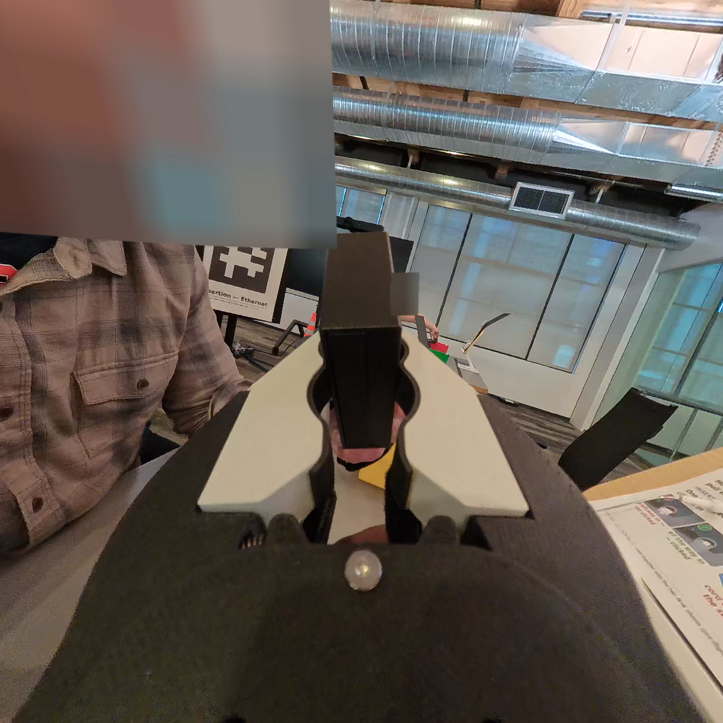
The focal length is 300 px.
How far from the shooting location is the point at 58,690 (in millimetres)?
41

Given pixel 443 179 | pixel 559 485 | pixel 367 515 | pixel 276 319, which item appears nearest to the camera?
pixel 559 485

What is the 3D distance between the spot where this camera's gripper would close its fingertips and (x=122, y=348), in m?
0.334

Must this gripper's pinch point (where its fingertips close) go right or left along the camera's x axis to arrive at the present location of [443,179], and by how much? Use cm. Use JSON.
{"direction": "right", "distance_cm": 111.3}

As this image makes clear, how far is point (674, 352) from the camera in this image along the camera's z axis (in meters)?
4.448

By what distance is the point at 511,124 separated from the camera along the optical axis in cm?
268.2

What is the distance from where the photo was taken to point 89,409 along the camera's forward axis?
0.329m

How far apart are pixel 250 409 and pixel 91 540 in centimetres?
38.6

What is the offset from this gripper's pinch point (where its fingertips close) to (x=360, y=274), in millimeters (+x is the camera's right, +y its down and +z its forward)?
(-1, -15, -50)

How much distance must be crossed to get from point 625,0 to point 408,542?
12.063 ft

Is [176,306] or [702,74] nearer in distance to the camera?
[176,306]

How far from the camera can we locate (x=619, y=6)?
83.81 inches

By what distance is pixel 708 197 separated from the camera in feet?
9.195

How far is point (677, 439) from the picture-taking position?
4.111 m

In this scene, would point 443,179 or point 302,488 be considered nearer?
point 302,488

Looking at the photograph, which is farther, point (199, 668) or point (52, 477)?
point (52, 477)

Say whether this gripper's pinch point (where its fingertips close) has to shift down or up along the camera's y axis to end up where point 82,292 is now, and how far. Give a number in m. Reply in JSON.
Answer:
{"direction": "up", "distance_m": 0.054}

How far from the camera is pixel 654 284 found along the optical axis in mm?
4187

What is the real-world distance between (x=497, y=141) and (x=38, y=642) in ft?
12.244

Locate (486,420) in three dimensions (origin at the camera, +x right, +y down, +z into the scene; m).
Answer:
(0.035, 0.016, 0.085)

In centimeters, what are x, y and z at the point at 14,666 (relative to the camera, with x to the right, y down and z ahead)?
(-24.9, 21.9, 21.8)

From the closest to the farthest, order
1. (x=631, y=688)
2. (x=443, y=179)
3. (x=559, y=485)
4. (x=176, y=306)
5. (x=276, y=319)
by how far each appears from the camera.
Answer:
(x=631, y=688)
(x=559, y=485)
(x=176, y=306)
(x=276, y=319)
(x=443, y=179)

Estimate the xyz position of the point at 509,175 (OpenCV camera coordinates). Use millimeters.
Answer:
(2054, -2581, 4204)

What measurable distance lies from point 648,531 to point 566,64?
2948 mm

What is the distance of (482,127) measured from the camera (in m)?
2.757

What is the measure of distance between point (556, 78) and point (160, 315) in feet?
9.970

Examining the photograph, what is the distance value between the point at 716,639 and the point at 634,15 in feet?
12.009
